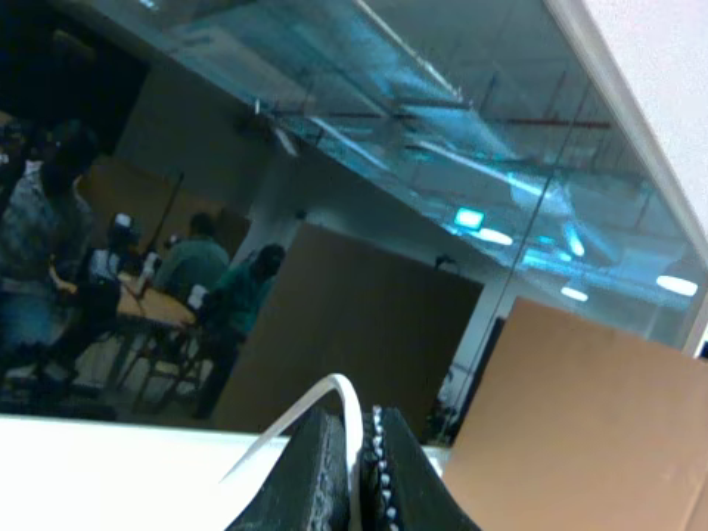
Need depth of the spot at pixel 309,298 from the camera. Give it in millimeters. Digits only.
782
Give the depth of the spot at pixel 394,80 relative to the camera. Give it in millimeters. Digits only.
882
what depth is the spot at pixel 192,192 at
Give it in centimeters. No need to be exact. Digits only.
62
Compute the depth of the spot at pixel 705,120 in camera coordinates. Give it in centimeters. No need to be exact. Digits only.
147
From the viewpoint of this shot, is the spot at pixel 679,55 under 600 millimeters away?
no
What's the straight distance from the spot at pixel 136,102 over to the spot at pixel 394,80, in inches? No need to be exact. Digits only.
19
